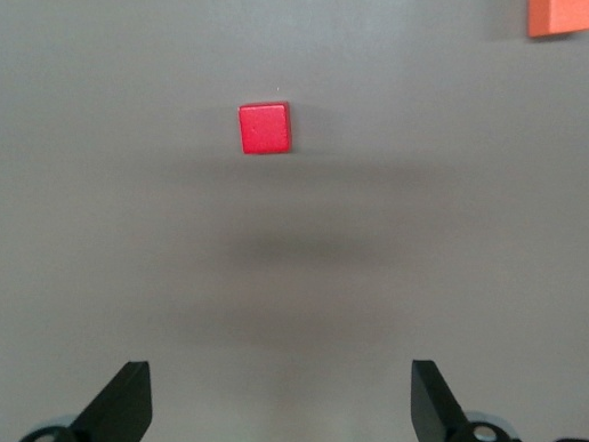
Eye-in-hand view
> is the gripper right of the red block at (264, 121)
Yes
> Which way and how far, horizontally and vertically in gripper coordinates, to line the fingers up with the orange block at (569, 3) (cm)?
Right 25.8 cm, up 23.0 cm
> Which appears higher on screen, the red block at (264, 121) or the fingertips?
The red block at (264, 121)
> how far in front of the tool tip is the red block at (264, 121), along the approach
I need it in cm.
Approx. 30.6 cm
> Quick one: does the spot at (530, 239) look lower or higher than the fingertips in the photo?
Higher
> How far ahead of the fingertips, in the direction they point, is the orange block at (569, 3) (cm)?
Approx. 27.6 cm
